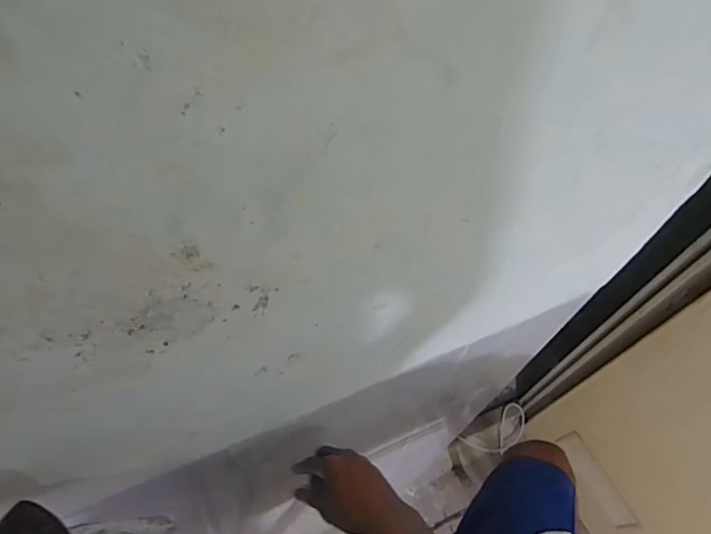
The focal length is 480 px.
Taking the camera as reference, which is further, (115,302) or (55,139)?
(115,302)

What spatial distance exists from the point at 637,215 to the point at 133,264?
0.453 m

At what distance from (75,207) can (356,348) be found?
292 millimetres

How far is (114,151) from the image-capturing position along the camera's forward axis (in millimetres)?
165

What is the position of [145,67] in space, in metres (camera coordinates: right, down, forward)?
(-0.068, -0.065, 0.148)

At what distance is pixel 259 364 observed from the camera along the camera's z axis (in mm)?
369

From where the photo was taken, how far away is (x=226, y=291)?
0.270 metres

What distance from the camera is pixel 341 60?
0.184 meters

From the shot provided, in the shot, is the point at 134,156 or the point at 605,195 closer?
the point at 134,156

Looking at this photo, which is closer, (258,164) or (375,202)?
(258,164)

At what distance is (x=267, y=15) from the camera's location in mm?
155

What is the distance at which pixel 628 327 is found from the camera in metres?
1.530

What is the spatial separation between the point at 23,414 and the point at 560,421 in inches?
83.82

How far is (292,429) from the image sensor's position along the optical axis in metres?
0.530

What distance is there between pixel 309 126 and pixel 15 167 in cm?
11.1

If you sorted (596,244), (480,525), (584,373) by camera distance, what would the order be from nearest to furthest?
(596,244), (480,525), (584,373)

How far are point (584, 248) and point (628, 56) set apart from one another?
25.5 cm

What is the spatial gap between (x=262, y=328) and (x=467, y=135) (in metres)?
0.177

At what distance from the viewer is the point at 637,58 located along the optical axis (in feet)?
0.865

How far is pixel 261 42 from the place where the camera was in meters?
0.162

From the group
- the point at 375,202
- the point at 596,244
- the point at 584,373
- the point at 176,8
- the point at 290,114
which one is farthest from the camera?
the point at 584,373

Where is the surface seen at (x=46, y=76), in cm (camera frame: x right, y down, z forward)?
(-9.3, -5.7, 13.5)

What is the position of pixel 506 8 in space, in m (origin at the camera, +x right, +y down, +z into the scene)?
(0.061, -0.107, 0.204)
